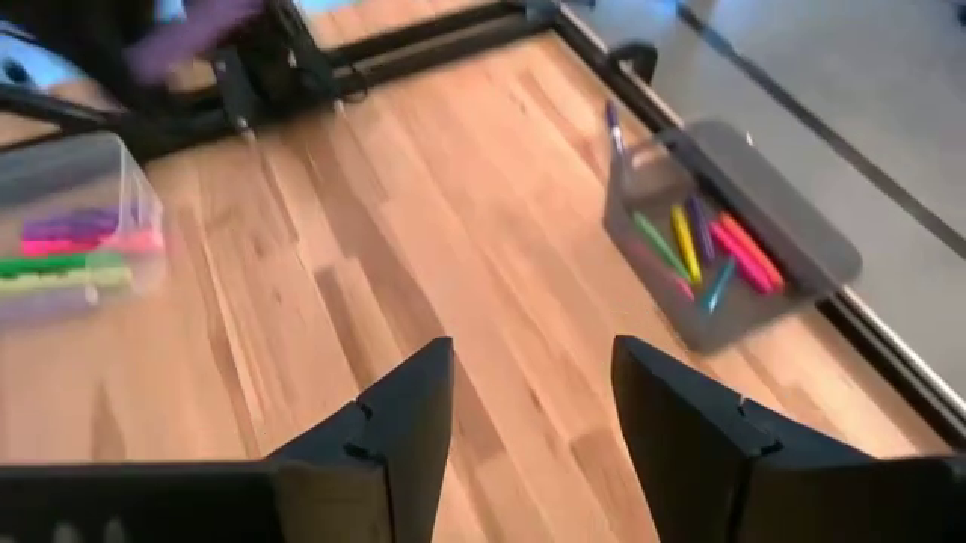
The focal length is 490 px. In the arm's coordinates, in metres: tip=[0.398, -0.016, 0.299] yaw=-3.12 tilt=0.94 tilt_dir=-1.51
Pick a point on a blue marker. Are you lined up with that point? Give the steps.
Blue marker: pixel (710, 302)
Where the gripper would land if lowered vertically: (528, 518)
Offset right in the picture ≈ 0.171 m
Offset up in the picture ≈ 0.176 m
Picture right, in the arm's axes = (cos(yaw), sin(yaw)) = (cos(-3.12), sin(-3.12)) = (-1.000, -0.022)
Picture up, in the arm's axes = (-sin(yaw), cos(yaw)) = (0.022, -1.000)
Move = offset right · picture right + offset up · picture up = 0.171 · (-1.000, -0.022) + 0.176 · (0.022, -1.000) = (-0.167, -0.180) m
Goal = tip + move = (0.398, -0.016) + (-0.167, -0.180) = (0.231, -0.196) m
Length of the move = √((-0.167)² + (-0.180)²) = 0.246 m
Lined up (within 0.02 m)? 0.246 ≥ 0.02, so no
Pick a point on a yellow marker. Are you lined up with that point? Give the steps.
Yellow marker: pixel (679, 219)
Where the gripper would land if lowered vertically: (528, 518)
Offset right in the picture ≈ 0.162 m
Offset up in the picture ≈ 0.272 m
Picture right, in the arm's axes = (cos(yaw), sin(yaw)) = (cos(-3.12), sin(-3.12)) = (-1.000, -0.022)
Picture up, in the arm's axes = (-sin(yaw), cos(yaw)) = (0.022, -1.000)
Move = offset right · picture right + offset up · picture up = 0.162 · (-1.000, -0.022) + 0.272 · (0.022, -1.000) = (-0.156, -0.276) m
Goal = tip + move = (0.398, -0.016) + (-0.156, -0.276) = (0.242, -0.292) m
Length of the move = √((-0.156)² + (-0.276)²) = 0.317 m
Lined up (within 0.02 m)? 0.317 ≥ 0.02, so no
